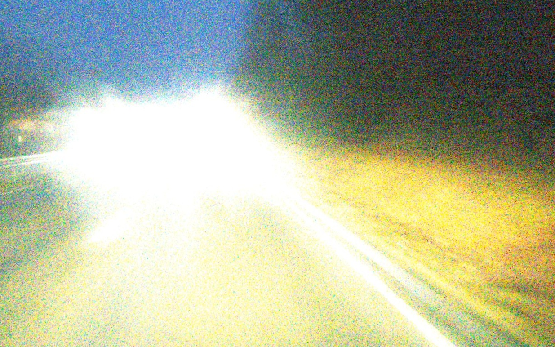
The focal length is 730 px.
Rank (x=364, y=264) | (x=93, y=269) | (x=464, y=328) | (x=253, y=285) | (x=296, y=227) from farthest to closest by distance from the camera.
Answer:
(x=296, y=227) > (x=364, y=264) > (x=93, y=269) > (x=253, y=285) > (x=464, y=328)

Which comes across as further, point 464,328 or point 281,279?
point 281,279

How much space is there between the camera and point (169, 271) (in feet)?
27.5

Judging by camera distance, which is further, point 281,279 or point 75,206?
point 75,206

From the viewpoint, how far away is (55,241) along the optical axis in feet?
33.0

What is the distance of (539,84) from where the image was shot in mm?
14282

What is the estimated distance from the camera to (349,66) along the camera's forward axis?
37.9m

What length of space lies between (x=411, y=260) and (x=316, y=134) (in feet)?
133

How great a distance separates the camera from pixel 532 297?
6.70 meters

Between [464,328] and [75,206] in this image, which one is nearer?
[464,328]

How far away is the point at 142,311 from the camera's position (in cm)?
640

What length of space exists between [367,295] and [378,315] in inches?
31.8

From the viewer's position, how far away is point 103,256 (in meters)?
9.22

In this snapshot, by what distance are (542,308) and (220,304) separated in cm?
284

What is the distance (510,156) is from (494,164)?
39 cm

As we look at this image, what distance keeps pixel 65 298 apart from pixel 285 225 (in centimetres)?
638

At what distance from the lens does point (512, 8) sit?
16.8 metres

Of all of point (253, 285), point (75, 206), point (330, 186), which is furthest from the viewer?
point (330, 186)

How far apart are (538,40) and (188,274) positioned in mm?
10309

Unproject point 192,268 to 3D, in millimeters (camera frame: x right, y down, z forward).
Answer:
(-1005, 1060, 8549)

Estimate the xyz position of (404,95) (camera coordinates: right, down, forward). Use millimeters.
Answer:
(4503, -2639, 26020)

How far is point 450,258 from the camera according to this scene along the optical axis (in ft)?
29.5

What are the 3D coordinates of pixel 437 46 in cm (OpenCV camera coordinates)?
(472, -357, 2153)
